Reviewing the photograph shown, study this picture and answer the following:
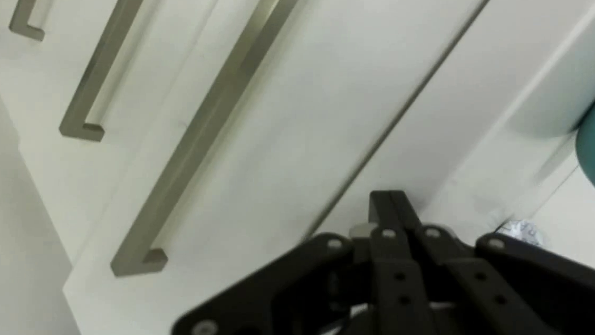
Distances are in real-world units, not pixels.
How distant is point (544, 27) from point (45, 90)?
538 millimetres

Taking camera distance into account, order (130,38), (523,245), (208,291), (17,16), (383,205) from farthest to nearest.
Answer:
(17,16), (130,38), (208,291), (383,205), (523,245)

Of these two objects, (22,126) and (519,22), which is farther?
(22,126)

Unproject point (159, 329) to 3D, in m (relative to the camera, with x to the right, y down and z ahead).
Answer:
(-0.099, 0.118, 0.283)

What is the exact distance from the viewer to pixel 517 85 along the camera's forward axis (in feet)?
0.502

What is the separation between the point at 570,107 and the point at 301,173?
0.176 meters

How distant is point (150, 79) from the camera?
0.341m

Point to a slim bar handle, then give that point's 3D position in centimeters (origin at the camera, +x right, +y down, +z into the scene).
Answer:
(202, 131), at (-5.2, -2.0, 21.7)

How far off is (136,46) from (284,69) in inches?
7.10

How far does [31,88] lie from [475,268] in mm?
598

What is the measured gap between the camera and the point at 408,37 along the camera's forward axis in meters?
0.184

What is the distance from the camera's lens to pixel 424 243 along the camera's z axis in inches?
4.72

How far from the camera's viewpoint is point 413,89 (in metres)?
0.179

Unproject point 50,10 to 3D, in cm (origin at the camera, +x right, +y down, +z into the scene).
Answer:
(-30.6, -19.5, 50.1)

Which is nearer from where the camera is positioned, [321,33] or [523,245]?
[523,245]

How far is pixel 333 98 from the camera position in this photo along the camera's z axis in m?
0.204

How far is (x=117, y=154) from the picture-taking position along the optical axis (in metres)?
0.375

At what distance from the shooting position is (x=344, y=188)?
0.198m
